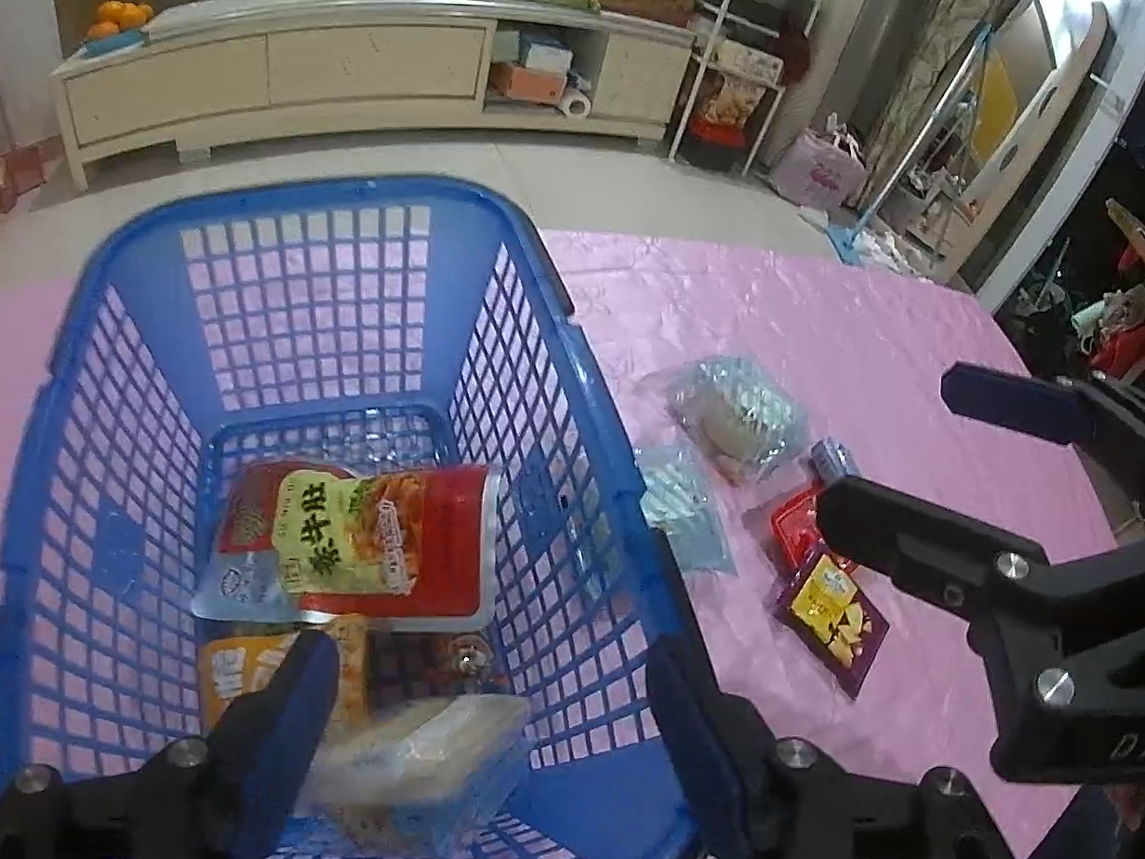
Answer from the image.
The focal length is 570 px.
What's the minimum gripper opening that fits around the chip bag at pixel x=312, y=542? I need it in inches.
The chip bag at pixel x=312, y=542: about 2.2 inches.
Which is at a greater distance from the camera, the chip bag at pixel x=312, y=542 or the blue basket at pixel x=379, y=324?
My answer is the blue basket.
Estimate the distance that separates the chip bag at pixel x=312, y=542 and the blue basket at pixel x=379, y=324. I need it in inches.
Best guess: 4.3 inches.
